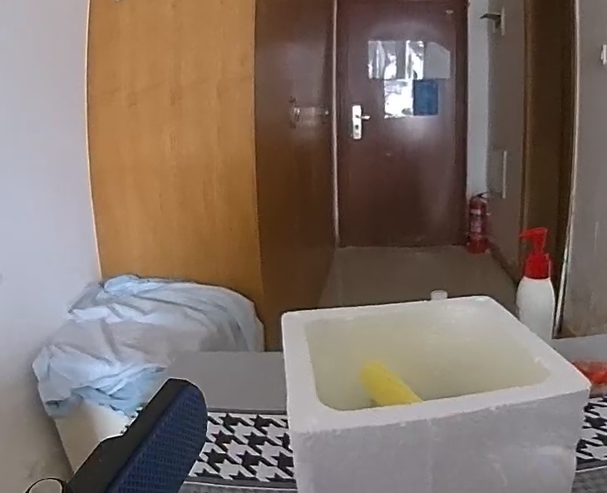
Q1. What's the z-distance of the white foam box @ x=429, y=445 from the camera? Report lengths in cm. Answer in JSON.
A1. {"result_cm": 25.7}

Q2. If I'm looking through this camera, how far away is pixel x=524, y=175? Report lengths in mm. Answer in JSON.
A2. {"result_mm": 2785}

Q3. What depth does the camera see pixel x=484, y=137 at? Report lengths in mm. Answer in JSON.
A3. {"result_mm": 3760}

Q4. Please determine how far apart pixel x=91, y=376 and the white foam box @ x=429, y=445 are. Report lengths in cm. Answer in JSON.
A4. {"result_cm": 115.0}

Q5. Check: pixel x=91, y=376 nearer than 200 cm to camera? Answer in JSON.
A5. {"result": true}

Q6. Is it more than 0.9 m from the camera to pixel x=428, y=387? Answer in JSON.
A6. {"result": false}

